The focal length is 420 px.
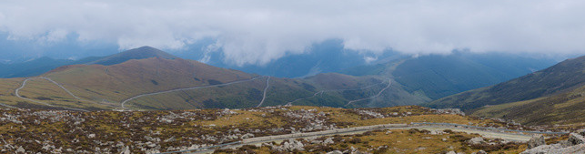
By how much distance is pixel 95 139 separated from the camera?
210ft

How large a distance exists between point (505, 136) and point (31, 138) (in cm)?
6878

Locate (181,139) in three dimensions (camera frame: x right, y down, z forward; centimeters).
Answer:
(-1860, 1036, 6836)

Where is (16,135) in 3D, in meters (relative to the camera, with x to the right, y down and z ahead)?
(-42.30, 8.94, 60.23)

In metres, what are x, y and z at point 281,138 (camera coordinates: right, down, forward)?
(-2.28, 10.28, 72.11)

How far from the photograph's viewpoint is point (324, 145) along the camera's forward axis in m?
58.3

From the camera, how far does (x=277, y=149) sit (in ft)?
186

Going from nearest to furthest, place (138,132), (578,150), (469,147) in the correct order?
(578,150)
(469,147)
(138,132)

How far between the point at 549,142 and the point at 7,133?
69.0 metres

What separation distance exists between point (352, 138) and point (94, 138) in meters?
40.6

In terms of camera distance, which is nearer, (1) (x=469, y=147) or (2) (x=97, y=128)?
(1) (x=469, y=147)

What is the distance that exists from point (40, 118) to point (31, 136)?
1580 cm

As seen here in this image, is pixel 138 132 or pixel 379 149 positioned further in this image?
pixel 138 132

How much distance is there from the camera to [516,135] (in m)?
66.2

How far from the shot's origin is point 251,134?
7494 cm

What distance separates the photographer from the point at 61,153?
175ft

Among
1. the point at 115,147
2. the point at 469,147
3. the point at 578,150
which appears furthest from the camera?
the point at 115,147

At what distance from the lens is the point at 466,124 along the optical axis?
8404cm

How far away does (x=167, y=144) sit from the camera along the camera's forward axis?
209ft

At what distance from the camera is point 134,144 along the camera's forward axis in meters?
62.9

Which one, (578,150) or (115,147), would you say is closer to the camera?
(578,150)

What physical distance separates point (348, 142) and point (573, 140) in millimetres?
38569

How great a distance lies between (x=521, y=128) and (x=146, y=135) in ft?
221
